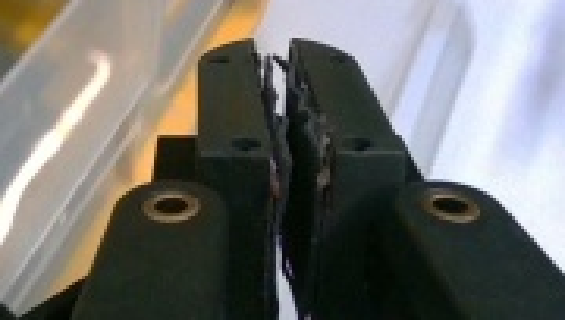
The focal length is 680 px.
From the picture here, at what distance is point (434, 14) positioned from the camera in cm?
15.4

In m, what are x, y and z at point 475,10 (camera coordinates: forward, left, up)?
(0.427, -0.118, 0.093)

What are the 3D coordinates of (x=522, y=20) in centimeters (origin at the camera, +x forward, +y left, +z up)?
(42.9, -14.6, 8.7)

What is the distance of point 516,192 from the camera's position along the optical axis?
36.8cm

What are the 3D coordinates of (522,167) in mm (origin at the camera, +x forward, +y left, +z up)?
(376, -124, -3)

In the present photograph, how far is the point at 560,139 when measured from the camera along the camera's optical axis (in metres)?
0.390

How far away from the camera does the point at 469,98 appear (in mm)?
392

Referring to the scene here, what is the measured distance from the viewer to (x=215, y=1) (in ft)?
0.868

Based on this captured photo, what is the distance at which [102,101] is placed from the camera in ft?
0.613

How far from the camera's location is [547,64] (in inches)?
16.36

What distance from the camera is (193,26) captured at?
0.835 feet

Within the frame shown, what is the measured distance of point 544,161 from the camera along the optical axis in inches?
15.00
